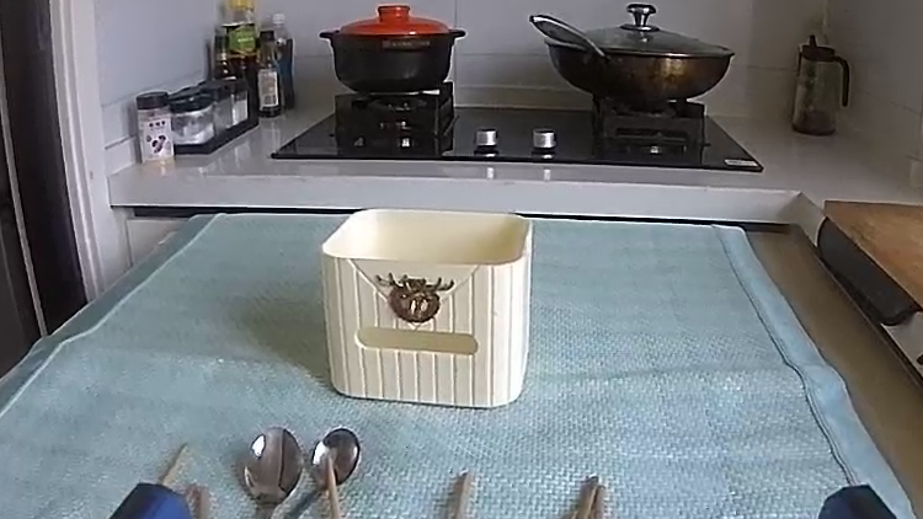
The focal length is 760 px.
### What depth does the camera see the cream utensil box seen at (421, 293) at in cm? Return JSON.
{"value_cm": 57.2}

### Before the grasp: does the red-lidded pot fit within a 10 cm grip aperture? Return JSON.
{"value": false}

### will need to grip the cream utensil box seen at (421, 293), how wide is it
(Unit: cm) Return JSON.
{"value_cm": 16.1}

